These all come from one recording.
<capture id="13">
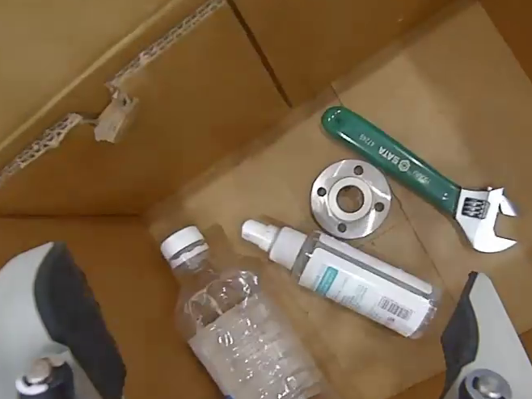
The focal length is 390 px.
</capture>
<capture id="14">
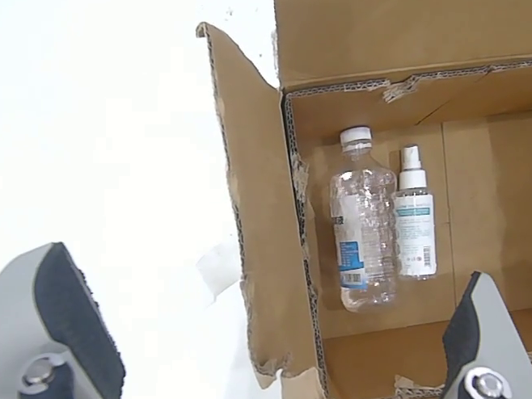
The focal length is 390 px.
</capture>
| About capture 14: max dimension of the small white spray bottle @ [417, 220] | 13.9 centimeters. |
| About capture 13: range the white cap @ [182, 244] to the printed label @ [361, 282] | 12.3 centimeters. |
